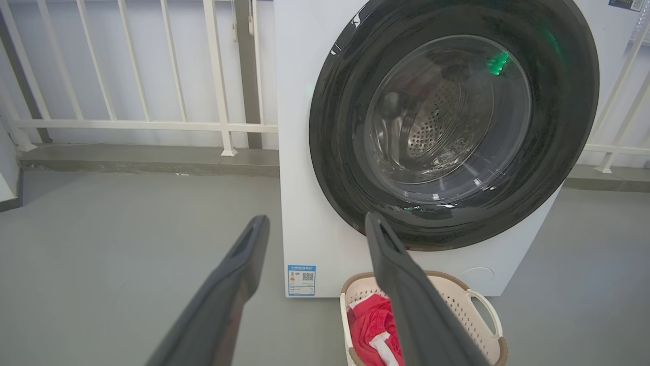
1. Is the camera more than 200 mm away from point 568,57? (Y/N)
Y.
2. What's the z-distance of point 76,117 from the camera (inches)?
About 47.4 in.
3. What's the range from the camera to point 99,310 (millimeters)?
About 608 mm.
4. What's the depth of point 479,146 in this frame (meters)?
About 0.497 m.
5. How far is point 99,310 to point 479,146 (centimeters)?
About 95.1 cm.
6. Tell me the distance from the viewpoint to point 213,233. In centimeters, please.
About 87.7 cm.
